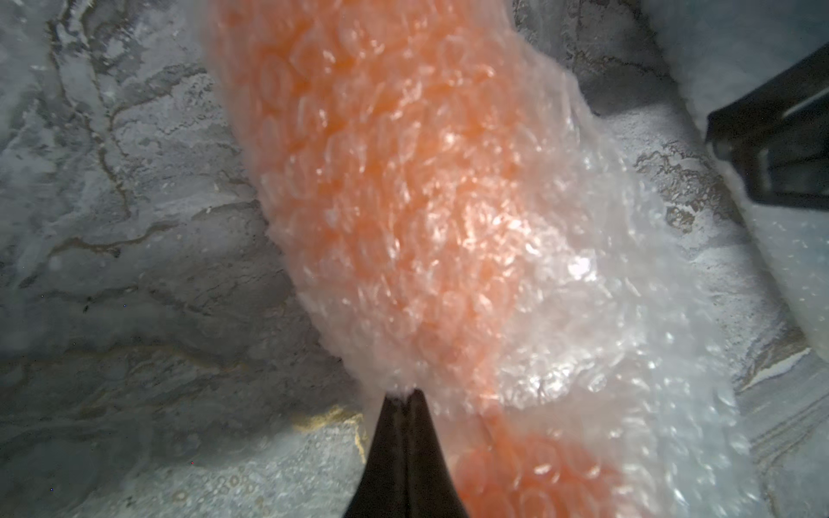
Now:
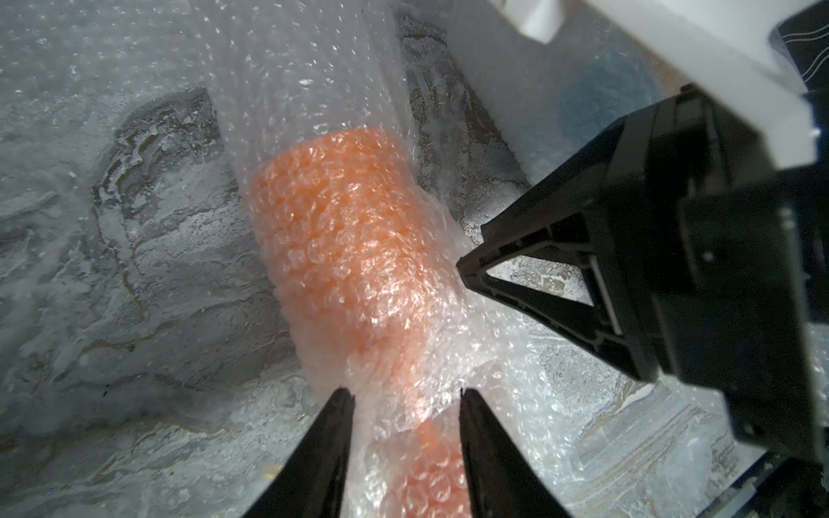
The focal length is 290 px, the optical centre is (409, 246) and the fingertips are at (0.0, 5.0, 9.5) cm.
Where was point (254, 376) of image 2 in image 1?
[279, 303]
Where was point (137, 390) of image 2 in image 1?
[128, 308]
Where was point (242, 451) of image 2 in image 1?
[265, 395]
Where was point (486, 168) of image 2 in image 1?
[602, 43]
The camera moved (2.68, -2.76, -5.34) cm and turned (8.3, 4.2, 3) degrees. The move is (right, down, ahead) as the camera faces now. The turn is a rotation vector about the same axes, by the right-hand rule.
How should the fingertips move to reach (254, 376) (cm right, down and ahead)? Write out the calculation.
Match in image 1: (279, 303)
Lens distortion: small, but non-square pixels can throw off triangulation
Estimated depth ≈ 17.3 cm
Right of the camera ≈ -9.2 cm
Down from the camera ≈ 7.2 cm
Offset = (right, down, depth) − fingertips = (-9.2, 7.2, 17.3) − (0.0, 5.0, 9.5) = (-9.2, 2.2, 7.8) cm
If I closed now, would that point be between the fingertips? no
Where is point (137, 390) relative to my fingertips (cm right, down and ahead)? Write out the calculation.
Match in image 1: (128, 308)
Lens distortion: small
Without the rotation = (128, 308) rotated by (-8.3, -4.2, -3) degrees = (73, 378)
Shift in x = 73 − 137 = -64 px
Pixels from centre = 73 − 409 = -336 px
Depth = (focal length × move right − pixels from centre × move ahead) / shift = (290 × 2.68 − (-336) × (-5.34)) / (-64) = (777.2 − 1794.24) / (-64) = -1017.04 / (-64) = 15.9 cm
Right of the camera ≈ -14.9 cm
Down from the camera ≈ 7.4 cm
Offset = (right, down, depth) − fingertips = (-14.9, 7.4, 15.9) − (0.0, 5.0, 9.5) = (-14.9, 2.4, 6.4) cm
If I closed now, would that point be between the fingertips? no
